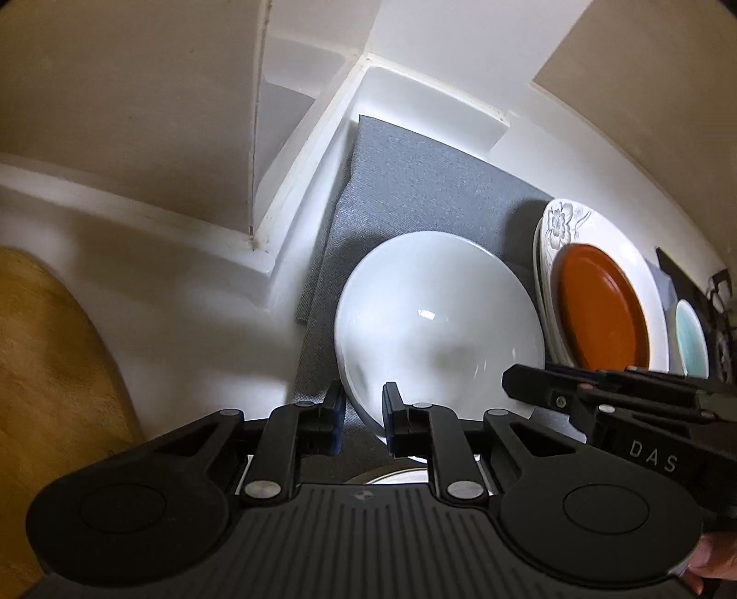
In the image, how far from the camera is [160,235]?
149 mm

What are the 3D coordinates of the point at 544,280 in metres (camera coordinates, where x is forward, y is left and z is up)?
(0.236, -0.133, 0.023)

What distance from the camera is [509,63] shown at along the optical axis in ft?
0.73

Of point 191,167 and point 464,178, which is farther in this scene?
point 464,178

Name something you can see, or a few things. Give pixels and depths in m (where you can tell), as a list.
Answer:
- small light blue dish (691, 336)
- white bowl (437, 322): 0.192 m
- yellow wooden board (46, 368)
- gray mat (414, 184): 0.257 m

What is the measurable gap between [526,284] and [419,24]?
0.24m

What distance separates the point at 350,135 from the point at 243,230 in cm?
15.7

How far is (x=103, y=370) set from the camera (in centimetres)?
14.8

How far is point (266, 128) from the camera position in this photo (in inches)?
4.20

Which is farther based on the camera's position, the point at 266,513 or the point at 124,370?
the point at 124,370

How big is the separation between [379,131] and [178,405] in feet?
0.83

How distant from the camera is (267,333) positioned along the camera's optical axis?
0.19m

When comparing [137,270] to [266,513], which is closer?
[266,513]

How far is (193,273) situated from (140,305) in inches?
1.61

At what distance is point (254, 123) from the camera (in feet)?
0.31

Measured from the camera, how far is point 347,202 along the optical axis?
0.752 feet

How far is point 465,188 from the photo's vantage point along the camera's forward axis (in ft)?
0.90

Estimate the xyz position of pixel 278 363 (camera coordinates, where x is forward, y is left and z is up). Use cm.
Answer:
(18.8, 5.0, -2.9)
